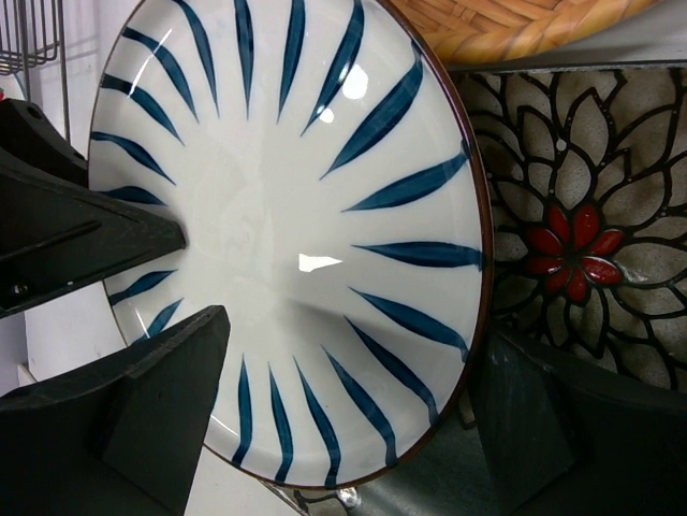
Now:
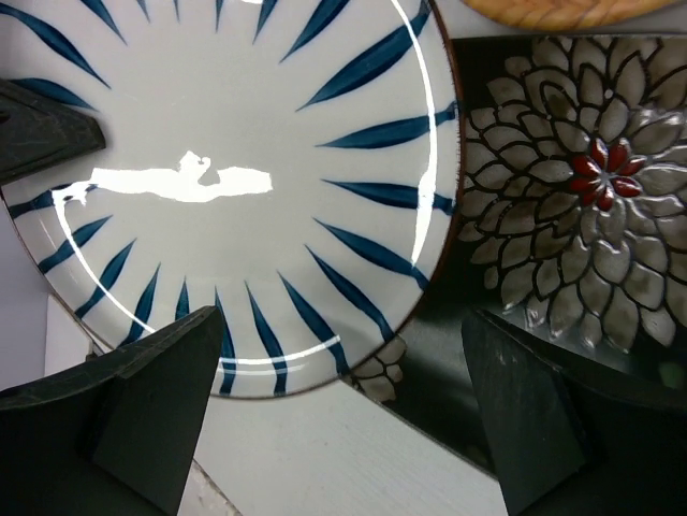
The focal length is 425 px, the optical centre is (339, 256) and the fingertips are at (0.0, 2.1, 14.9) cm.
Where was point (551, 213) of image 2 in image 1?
[507, 302]
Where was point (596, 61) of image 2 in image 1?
[537, 104]
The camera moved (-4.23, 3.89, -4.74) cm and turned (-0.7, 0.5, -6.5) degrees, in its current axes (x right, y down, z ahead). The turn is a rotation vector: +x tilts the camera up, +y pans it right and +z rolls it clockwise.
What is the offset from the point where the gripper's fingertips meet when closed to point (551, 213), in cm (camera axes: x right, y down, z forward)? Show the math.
Match in image 1: (507, 302)
Lens distortion: small
With the camera's turn undone = (507, 302) rotated by (0.7, -0.5, 6.5) degrees = (497, 315)
Parallax in y = 315 - 213 = 102 px
Pixels from centre = 315 - 256 = 59 px
Depth = (focal length * move down - pixels from centre * move ahead) / parallax = (425 * 3.89 - 59 * (-4.74)) / 102 = (1653.25 - (-279.66)) / 102 = 1932.91 / 102 = 19.0 cm
Right of the camera = (x - centre x) * depth / focal length = (551 - 339) * 19.0 / 425 = 9.5 cm
Down from the camera = (y - centre y) * depth / focal length = (213 - 256) * 19.0 / 425 = -1.9 cm
Offset = (right, down, depth) - fingertips = (9.5, -1.9, 19.0) - (0.0, 2.1, 14.9) = (9.5, -4.0, 4.1) cm
If I closed now, would that point be between the fingertips? no
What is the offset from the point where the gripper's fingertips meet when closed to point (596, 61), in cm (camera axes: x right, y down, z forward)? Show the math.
Match in image 1: (537, 104)
Lens distortion: small
With the camera's turn undone = (537, 104) rotated by (0.7, -0.5, 6.5) degrees = (550, 122)
Parallax in y = 122 - 61 = 61 px
Pixels from centre = 122 - 256 = -134 px
Depth = (focal length * move down - pixels from centre * move ahead) / parallax = (425 * 3.89 - (-134) * (-4.74)) / 61 = (1653.25 - 635.16) / 61 = 1018.09 / 61 = 16.7 cm
Right of the camera: about 10.3 cm
Down from the camera: about -7.8 cm
Offset = (right, down, depth) - fingertips = (10.3, -7.8, 16.7) - (0.0, 2.1, 14.9) = (10.3, -9.9, 1.8) cm
If I closed now, would that point be between the fingertips? no
